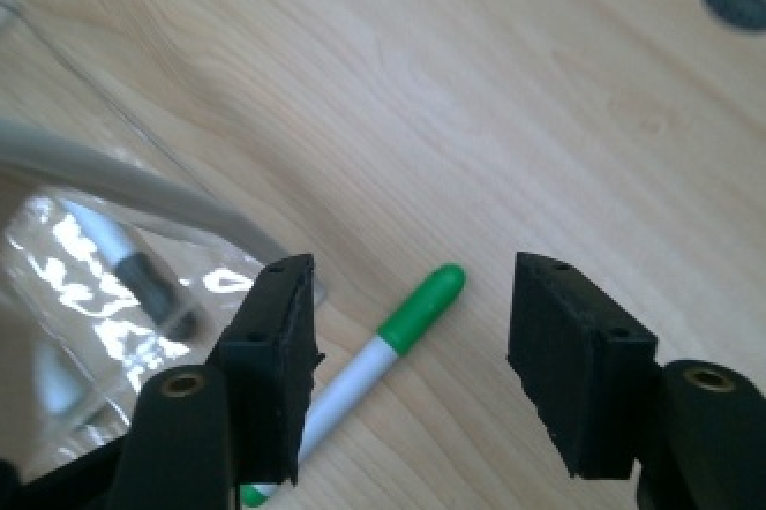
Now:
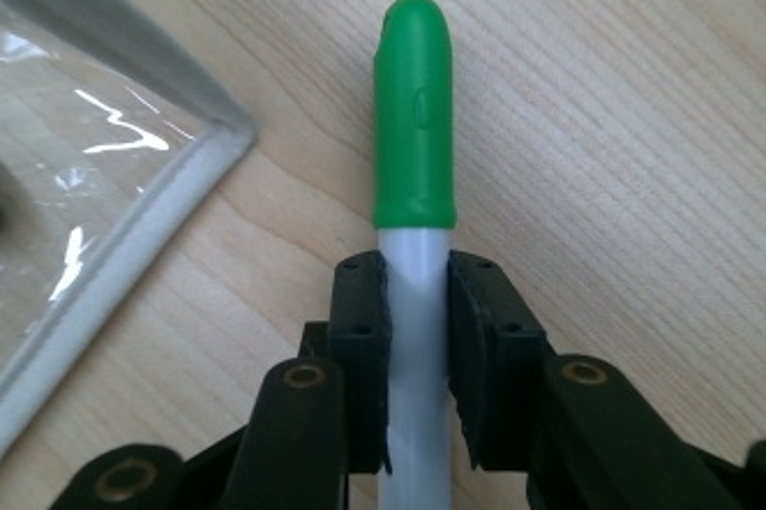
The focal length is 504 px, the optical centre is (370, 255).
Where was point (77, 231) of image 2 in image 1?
hidden
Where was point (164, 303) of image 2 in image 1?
hidden
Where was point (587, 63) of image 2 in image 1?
[489, 263]
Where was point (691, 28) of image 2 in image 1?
[539, 247]
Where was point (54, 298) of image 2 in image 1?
hidden
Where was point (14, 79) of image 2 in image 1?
[210, 262]
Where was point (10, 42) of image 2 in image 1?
[209, 244]
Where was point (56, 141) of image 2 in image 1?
[228, 293]
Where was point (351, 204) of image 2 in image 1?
[372, 329]
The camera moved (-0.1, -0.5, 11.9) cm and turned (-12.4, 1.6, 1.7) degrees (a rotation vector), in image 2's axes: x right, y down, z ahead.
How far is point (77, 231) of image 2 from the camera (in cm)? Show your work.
Same point in image 1: hidden, so can't triangulate
Depth by eye ≈ 11.6 cm
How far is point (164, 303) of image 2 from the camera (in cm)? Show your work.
Same point in image 1: hidden, so can't triangulate
Depth by eye ≈ 11.5 cm
